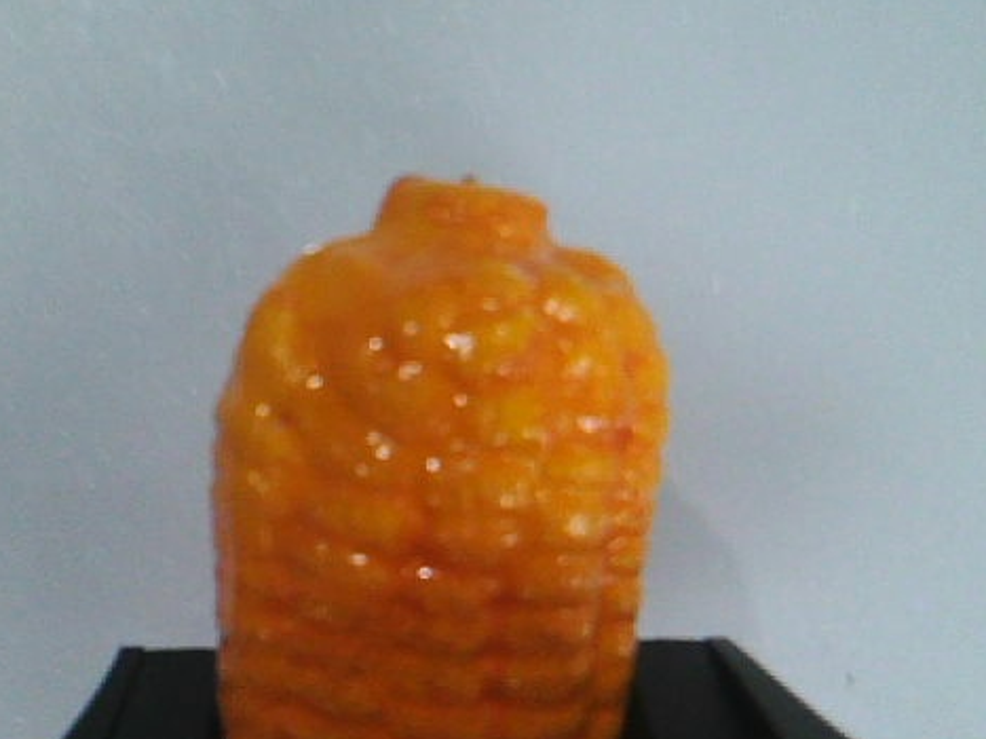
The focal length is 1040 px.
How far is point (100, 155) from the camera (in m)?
0.170
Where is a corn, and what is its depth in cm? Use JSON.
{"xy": [442, 408], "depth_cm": 8.6}
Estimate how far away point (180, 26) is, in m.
0.168
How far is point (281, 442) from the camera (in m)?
0.090
